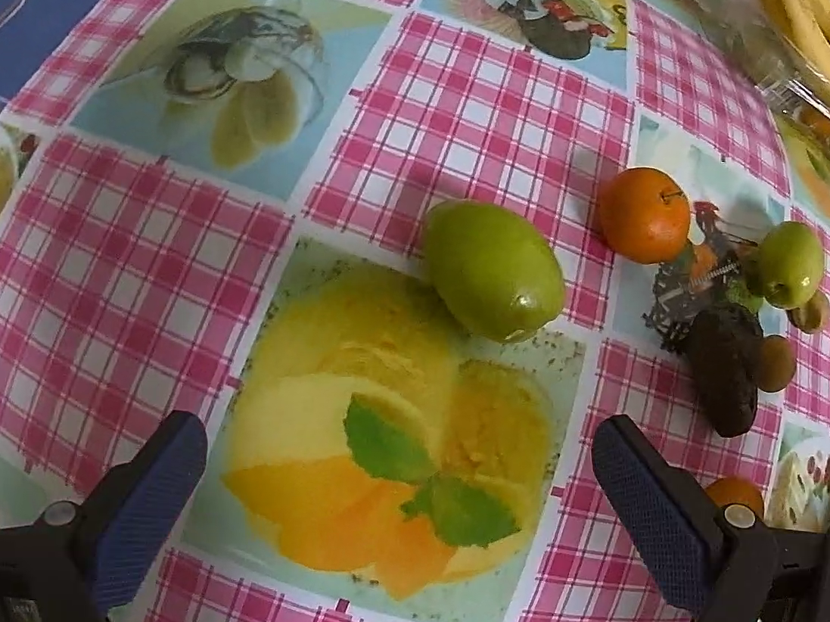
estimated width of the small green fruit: 36 mm.
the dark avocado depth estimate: 140 mm.
